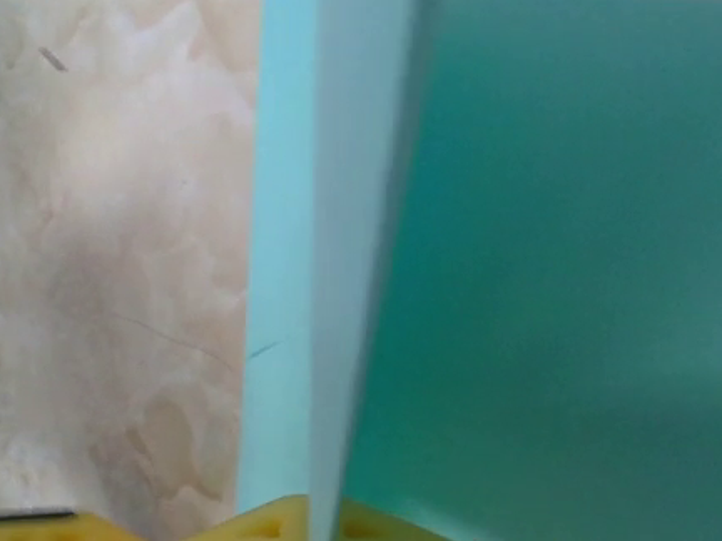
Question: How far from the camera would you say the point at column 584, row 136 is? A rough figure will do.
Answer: around 7 cm

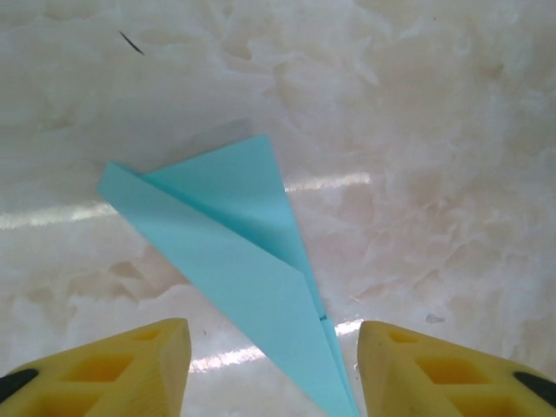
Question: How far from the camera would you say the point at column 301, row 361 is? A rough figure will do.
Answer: around 19 cm

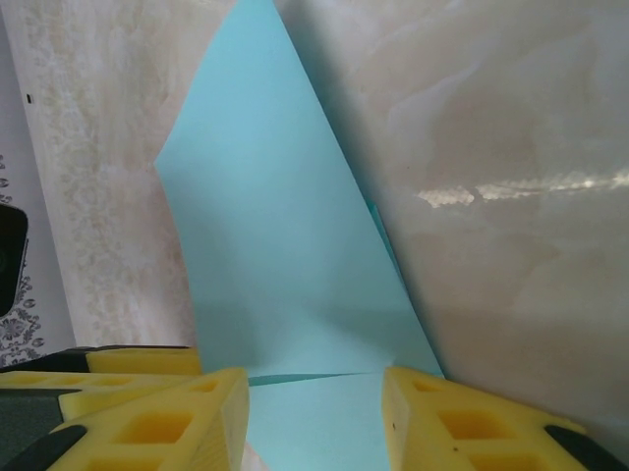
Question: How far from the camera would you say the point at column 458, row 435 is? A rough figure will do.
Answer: around 7 cm

